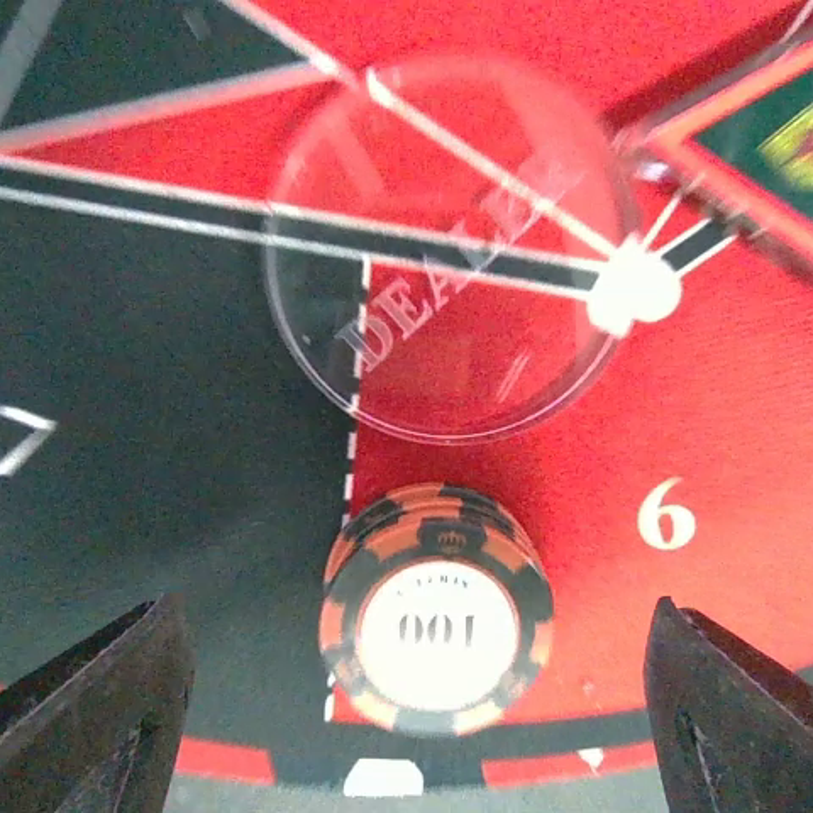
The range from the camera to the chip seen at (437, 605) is four inches.
